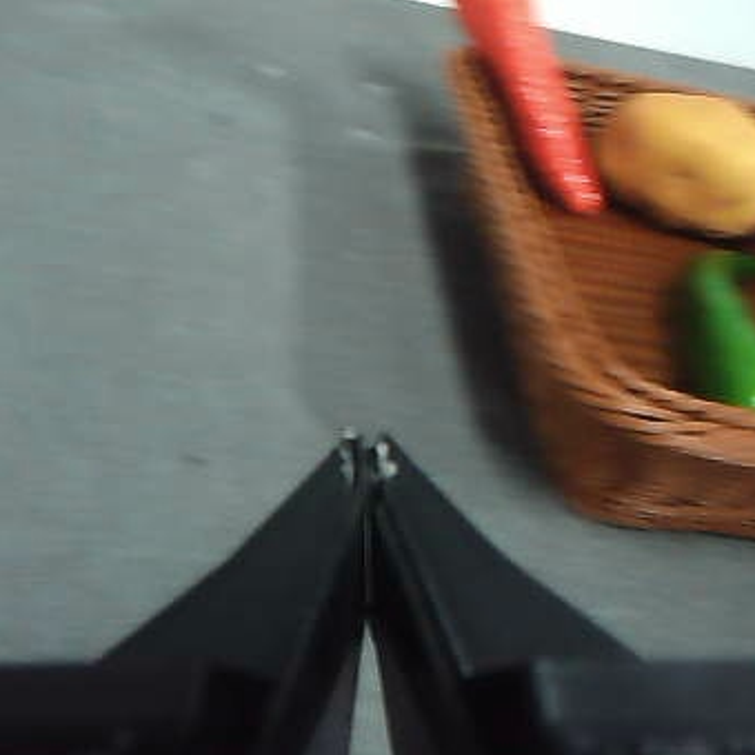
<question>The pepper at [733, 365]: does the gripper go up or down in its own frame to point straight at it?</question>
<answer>Down.</answer>
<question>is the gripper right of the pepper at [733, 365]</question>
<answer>No.</answer>
